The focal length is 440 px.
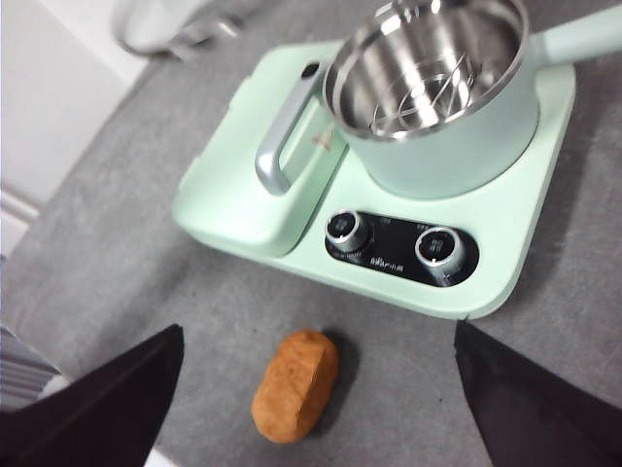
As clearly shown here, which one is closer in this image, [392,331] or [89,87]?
[392,331]

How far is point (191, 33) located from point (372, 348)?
0.78m

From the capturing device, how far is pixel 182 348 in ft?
0.40

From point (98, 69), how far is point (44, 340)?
106.8cm

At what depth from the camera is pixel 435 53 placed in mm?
361

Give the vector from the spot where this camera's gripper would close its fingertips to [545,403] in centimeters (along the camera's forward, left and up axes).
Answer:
(-4.3, -4.0, -0.2)

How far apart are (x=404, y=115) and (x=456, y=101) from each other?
0.138 ft

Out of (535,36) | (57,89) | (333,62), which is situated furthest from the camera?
(57,89)

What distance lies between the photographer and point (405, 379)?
0.36 m

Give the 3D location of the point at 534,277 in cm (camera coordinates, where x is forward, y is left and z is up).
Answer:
(34.8, -17.0, -3.6)

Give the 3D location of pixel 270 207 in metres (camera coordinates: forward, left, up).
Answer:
(0.402, 0.044, 0.022)

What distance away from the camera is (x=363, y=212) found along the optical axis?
38.7cm

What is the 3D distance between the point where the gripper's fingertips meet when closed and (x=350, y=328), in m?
0.29

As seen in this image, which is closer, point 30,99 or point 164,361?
point 164,361

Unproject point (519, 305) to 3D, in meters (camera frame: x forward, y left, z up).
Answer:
(0.344, -0.157, -0.057)

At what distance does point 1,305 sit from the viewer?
70.3 cm

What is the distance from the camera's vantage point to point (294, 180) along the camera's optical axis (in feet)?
1.32

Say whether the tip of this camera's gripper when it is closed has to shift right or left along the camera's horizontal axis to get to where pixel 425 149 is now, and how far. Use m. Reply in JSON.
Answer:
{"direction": "right", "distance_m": 0.073}

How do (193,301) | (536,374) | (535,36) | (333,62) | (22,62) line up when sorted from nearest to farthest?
1. (536,374)
2. (535,36)
3. (333,62)
4. (193,301)
5. (22,62)

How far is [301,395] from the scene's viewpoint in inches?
13.66

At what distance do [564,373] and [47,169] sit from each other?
57.83 inches

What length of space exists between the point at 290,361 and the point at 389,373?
83mm

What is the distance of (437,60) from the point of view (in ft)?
1.19

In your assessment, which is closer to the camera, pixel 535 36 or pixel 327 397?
pixel 535 36

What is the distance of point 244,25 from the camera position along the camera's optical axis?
798 millimetres

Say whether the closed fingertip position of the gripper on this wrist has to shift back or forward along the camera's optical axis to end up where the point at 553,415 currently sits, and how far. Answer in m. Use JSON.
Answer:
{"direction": "back", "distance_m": 0.045}

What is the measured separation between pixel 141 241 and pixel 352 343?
1.200 feet
